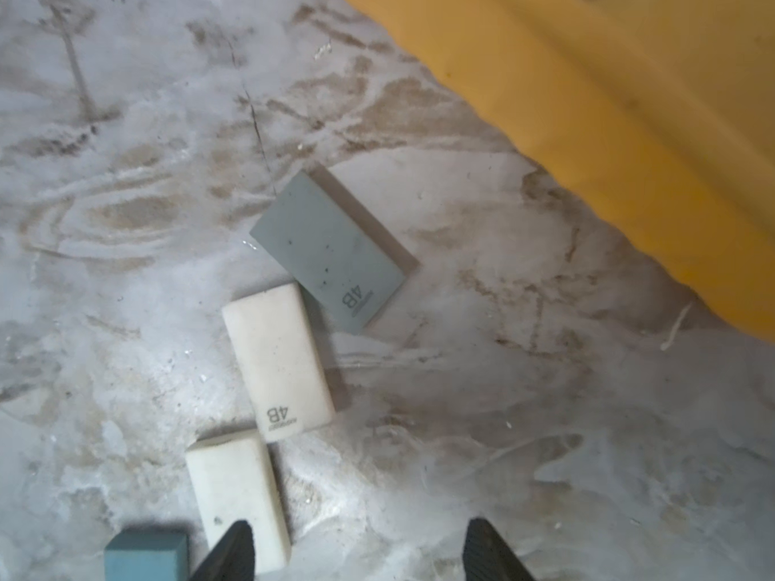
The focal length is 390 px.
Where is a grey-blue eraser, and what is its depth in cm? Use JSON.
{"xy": [306, 231], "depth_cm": 11.6}
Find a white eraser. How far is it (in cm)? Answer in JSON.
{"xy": [264, 319], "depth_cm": 11.9}
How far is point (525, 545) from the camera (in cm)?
13.9
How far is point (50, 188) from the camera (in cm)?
12.4
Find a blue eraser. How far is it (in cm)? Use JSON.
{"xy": [142, 556], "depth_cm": 12.9}
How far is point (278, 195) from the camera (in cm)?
11.5
